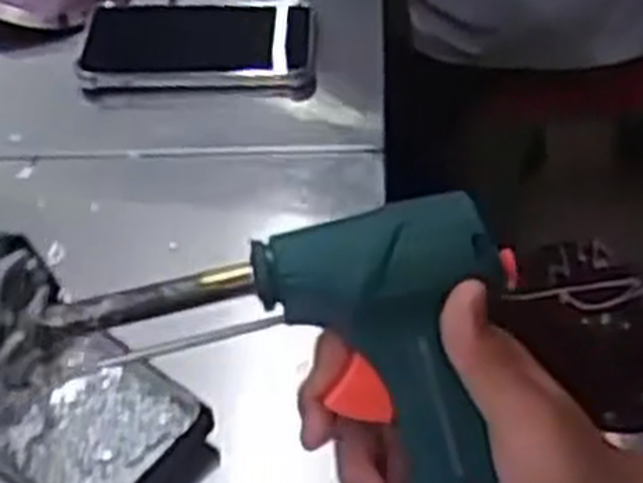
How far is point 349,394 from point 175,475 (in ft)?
0.421

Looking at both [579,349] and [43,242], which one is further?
[579,349]

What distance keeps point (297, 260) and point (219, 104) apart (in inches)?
12.56

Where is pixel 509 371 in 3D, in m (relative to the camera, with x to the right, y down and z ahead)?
(0.069, 0.047, 0.399)

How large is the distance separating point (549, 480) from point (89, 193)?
348 millimetres

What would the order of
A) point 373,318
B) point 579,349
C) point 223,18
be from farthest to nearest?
point 579,349
point 223,18
point 373,318

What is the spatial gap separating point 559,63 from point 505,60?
5.6cm

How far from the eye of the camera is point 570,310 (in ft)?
2.887

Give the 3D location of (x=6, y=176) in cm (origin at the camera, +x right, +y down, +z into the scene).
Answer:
(-18.4, -3.8, 64.8)

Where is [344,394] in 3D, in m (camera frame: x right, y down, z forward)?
(0.009, 0.057, 0.413)

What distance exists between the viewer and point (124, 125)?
707 mm

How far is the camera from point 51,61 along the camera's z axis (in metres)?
0.712

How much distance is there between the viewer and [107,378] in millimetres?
522

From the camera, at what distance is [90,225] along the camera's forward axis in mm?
655

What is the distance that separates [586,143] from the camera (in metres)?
1.260

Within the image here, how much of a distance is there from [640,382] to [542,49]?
332mm

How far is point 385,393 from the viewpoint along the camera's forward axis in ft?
1.361

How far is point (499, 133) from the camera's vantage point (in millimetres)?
1224

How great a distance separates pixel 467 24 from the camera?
98.2 cm

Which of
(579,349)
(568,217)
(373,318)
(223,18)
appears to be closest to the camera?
(373,318)

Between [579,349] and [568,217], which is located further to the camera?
[568,217]

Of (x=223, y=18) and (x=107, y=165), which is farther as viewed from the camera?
(x=223, y=18)

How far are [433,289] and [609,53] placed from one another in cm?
71.2
